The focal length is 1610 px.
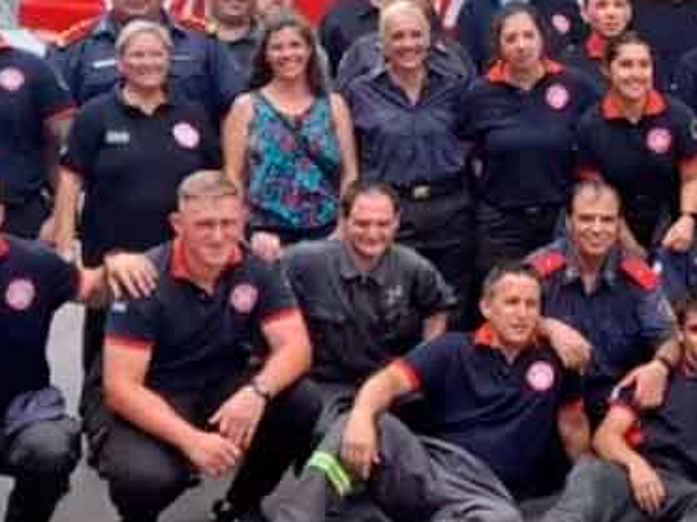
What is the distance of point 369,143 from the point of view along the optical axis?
5404 mm

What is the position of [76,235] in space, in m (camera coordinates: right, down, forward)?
(-0.87, -0.08, 5.25)

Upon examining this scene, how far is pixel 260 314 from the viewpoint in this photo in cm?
467

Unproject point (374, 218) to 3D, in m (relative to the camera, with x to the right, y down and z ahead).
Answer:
(0.08, -0.13, 4.82)

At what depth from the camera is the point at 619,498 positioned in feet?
14.6

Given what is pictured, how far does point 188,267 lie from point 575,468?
1.22 meters

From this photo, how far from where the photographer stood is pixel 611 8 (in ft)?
18.8

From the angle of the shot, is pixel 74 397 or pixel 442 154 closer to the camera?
pixel 442 154

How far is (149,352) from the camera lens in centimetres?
454

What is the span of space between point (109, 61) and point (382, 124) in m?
1.06

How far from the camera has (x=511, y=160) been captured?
5.43 m

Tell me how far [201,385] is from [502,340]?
34.3 inches

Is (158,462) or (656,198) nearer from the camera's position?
(158,462)

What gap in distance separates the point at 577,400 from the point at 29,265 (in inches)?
64.2

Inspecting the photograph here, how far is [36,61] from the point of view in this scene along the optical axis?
5.34 m

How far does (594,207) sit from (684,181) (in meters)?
0.83

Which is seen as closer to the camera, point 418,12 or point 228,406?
point 228,406

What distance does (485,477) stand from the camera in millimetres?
4636

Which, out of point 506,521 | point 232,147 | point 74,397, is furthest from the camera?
point 74,397

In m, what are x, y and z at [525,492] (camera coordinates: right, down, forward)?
(0.53, 0.70, 4.87)

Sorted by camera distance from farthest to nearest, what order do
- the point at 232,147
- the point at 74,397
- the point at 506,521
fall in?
the point at 74,397 > the point at 232,147 > the point at 506,521

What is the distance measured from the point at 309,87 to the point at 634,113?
3.66 feet

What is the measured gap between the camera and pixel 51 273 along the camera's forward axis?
4519mm
